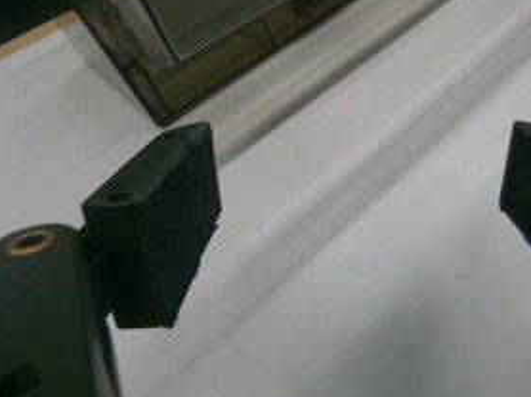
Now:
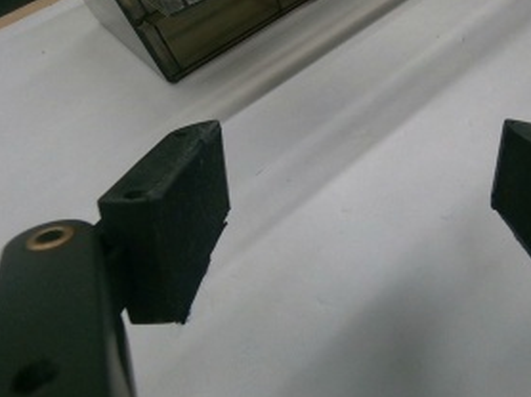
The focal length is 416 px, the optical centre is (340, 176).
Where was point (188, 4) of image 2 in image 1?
[178, 60]
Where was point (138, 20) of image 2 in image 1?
[125, 65]
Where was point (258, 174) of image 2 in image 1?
[257, 229]
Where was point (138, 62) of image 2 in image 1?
[126, 103]
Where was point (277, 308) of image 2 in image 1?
[283, 388]
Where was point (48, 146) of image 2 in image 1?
[30, 198]
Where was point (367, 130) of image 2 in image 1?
[371, 177]
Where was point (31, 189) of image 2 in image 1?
hidden
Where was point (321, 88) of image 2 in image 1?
[320, 131]
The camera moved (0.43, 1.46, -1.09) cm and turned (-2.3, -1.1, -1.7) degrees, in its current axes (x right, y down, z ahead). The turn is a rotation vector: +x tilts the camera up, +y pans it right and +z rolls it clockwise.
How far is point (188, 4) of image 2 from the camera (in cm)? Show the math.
Same point in image 1: (178, 60)
Lens distortion: small
With the camera's turn undone = (178, 60) rotated by (2.3, 1.1, 1.7) degrees = (189, 38)
Shift in y = 38 - 4 = 34 px
Pixels from centre = 38 - 176 = -138 px
Depth = (focal length · move down - pixels from centre · move ahead) / shift = (416 · 1.46 - (-138) · (-1.09)) / 34 = (607.36 - 150.42) / 34 = 456.94 / 34 = 13.4 cm
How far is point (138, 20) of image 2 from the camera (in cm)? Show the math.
Same point in image 1: (125, 65)
Lens distortion: small
With the camera's turn undone = (125, 65) rotated by (2.3, 1.1, 1.7) degrees = (136, 42)
Shift in y = 42 - 20 = 22 px
Pixels from centre = 42 - 176 = -134 px
Depth = (focal length · move down - pixels from centre · move ahead) / shift = (416 · 1.46 - (-134) · (-1.09)) / 22 = (607.36 - 146.06) / 22 = 461.3 / 22 = 21.0 cm
